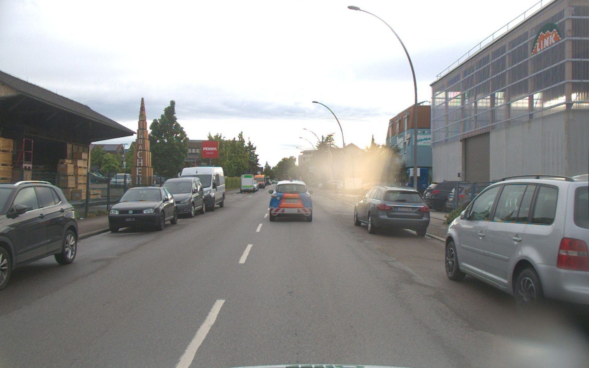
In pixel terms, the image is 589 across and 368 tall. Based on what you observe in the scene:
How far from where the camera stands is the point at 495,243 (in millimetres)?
6601

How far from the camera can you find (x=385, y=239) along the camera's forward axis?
45.2 feet

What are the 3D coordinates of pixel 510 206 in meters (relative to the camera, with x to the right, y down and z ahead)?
(2.82, 0.33, 6.59)

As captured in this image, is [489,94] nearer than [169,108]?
Yes

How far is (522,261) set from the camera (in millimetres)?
5784

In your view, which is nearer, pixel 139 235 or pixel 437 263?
pixel 437 263

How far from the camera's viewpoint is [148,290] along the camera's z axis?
7184 mm

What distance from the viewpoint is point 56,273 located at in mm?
8805

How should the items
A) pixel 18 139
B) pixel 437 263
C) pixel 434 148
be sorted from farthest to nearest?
pixel 434 148 → pixel 18 139 → pixel 437 263

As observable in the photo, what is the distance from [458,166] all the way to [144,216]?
37785 millimetres

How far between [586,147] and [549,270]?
93.1 ft

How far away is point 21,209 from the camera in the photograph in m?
7.96

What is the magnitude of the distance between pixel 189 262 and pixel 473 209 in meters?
5.25

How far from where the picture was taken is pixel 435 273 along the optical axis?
28.5ft

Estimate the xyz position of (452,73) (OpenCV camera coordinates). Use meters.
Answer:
(15.26, -10.24, 49.37)

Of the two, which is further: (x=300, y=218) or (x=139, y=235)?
(x=300, y=218)

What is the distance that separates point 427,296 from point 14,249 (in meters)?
6.24

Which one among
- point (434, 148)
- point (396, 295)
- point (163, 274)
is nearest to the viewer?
point (396, 295)

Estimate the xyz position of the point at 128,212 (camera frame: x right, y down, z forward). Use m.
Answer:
(-5.49, 0.98, 15.97)

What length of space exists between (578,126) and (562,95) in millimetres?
2028

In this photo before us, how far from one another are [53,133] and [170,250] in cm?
2757

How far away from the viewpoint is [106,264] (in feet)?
31.4

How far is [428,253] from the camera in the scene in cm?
1125
